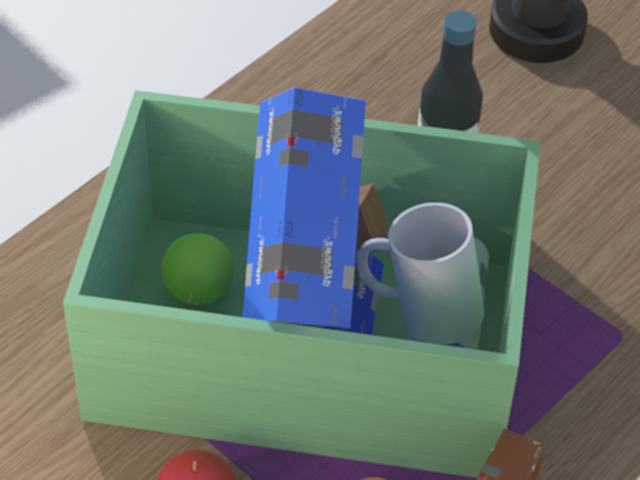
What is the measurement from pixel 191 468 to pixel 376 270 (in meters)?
0.281

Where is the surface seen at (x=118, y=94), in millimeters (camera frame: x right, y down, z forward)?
(-346, -250, 2814)

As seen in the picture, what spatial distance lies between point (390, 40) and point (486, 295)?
0.383 metres

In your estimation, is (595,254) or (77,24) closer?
(595,254)

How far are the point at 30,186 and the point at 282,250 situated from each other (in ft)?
4.584

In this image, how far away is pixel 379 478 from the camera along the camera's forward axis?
1434 millimetres

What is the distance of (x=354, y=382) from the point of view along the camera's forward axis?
1382 mm

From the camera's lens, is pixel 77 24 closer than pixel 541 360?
No

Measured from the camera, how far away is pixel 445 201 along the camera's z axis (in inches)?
61.59

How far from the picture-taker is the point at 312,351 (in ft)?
4.459

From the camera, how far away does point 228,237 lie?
1.636 metres

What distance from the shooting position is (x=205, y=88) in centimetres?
282.8

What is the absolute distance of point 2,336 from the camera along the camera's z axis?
1.556 m

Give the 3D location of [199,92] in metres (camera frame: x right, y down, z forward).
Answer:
(-0.208, -0.254, 2.821)

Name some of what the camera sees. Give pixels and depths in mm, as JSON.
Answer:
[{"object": "box", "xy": [305, 210], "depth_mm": 1358}]

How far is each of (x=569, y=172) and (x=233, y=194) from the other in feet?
1.193

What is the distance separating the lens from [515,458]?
4.491ft

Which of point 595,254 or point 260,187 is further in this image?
point 595,254
